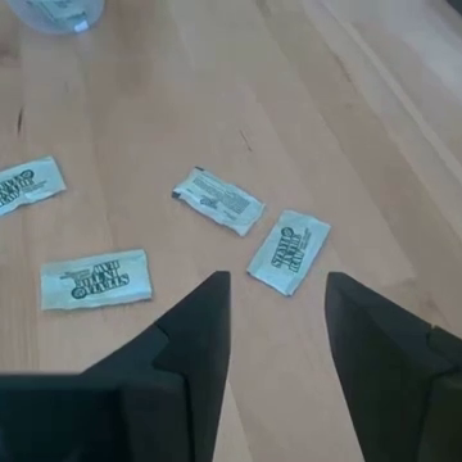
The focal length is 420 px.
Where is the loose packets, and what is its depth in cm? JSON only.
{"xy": [273, 289], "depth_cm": 25.0}
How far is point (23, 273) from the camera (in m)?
0.238
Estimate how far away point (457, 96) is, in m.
0.389
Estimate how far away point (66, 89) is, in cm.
33.8
